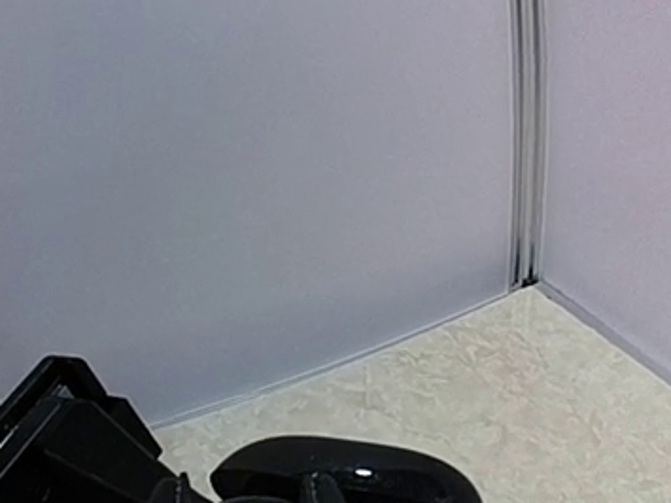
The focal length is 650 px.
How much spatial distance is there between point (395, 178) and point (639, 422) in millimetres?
386

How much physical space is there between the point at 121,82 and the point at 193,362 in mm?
330

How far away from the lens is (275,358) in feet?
2.534

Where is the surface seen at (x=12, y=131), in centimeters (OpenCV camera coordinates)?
(-29.5, -10.7, 53.2)

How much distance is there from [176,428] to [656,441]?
50.5cm

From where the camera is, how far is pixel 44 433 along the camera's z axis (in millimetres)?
148

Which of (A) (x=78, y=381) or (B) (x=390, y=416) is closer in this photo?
(A) (x=78, y=381)

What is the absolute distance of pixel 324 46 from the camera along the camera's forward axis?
25.00 inches

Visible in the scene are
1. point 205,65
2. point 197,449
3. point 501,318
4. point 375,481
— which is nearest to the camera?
point 375,481

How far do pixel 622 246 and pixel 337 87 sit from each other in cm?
38.0

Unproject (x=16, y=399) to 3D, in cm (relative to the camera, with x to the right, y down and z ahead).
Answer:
(-9.1, 4.6, 16.9)

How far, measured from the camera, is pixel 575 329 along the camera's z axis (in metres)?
0.756

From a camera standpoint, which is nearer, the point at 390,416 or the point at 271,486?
the point at 271,486

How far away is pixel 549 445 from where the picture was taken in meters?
0.610

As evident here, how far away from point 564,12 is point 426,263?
0.350 meters

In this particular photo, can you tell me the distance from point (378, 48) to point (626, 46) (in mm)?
269

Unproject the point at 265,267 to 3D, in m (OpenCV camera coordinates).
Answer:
(-0.077, 0.018, 0.713)

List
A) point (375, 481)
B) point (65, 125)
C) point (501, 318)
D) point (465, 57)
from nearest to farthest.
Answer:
point (375, 481)
point (65, 125)
point (465, 57)
point (501, 318)

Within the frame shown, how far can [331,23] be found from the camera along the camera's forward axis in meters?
0.629

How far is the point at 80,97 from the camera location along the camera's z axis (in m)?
0.548

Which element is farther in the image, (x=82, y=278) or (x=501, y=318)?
(x=501, y=318)

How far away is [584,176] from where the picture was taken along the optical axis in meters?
0.738

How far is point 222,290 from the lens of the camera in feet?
2.296
